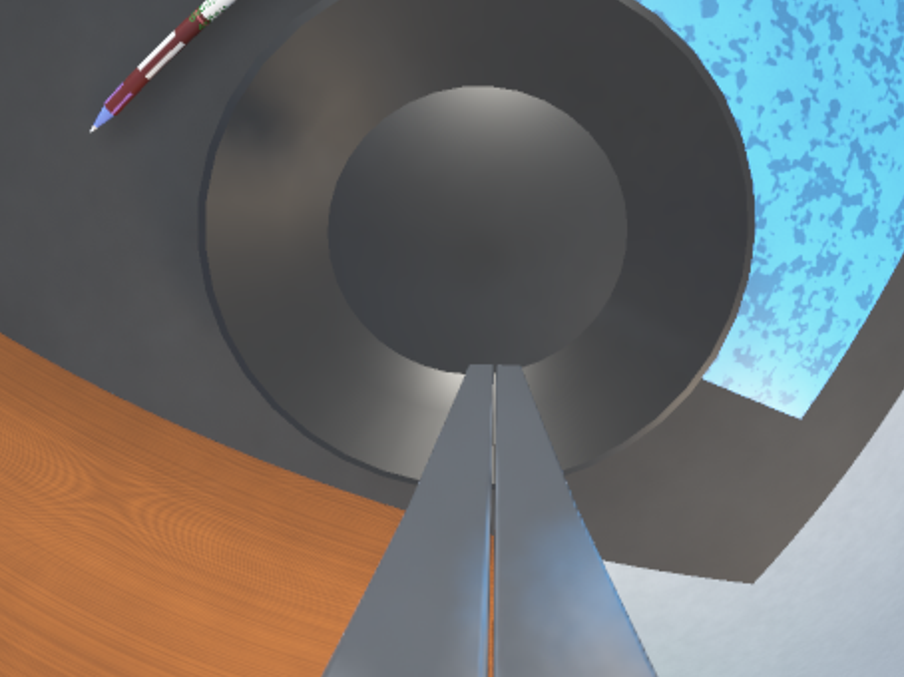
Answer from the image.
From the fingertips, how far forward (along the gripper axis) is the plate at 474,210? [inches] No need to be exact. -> 2
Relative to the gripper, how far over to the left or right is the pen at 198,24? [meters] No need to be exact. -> 0.10 left
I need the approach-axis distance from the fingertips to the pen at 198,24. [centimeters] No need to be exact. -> 5
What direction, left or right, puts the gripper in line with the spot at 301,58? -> left
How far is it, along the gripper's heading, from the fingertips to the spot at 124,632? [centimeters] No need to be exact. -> 3
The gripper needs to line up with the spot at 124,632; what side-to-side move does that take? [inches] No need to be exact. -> 10 left
